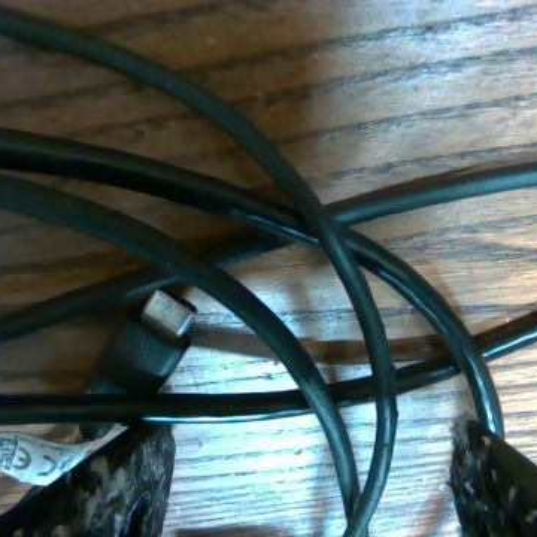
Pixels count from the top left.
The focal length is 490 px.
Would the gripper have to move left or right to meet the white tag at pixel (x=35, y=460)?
The answer is left.
